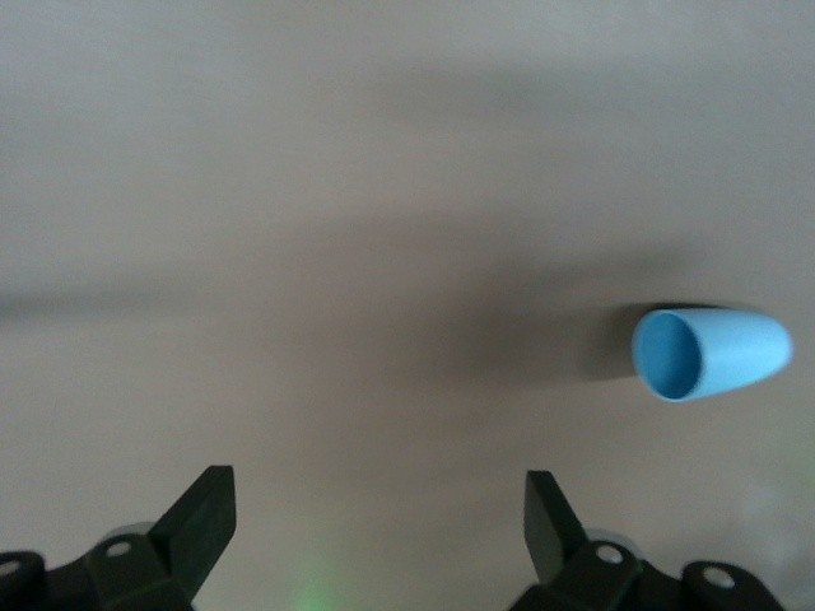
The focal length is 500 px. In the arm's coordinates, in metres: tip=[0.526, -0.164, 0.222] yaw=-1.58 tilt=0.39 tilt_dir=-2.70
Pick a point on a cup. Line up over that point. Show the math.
Cup: at (671, 357)
Spot straight below the gripper: (344, 271)
Error right in the image ≈ 0.282 m
Error up in the image ≈ -0.099 m
Image right, in the arm's axes = (cos(yaw), sin(yaw)) = (cos(-1.58), sin(-1.58)) = (-0.009, -1.000)
Image up, in the arm's axes = (-sin(yaw), cos(yaw)) = (1.000, -0.009)
Move = error right × image right + error up × image up = 0.282 × (-0.009, -1.000) + (-0.099) × (1.000, -0.009) = (-0.102, -0.281) m
New position = tip + move = (0.526, -0.164) + (-0.102, -0.281) = (0.424, -0.445) m
Length of the move = √((-0.102)² + (-0.281)²) = 0.299 m
Lined up to begin with (within 0.02 m)? 0.299 ≥ 0.02, so no
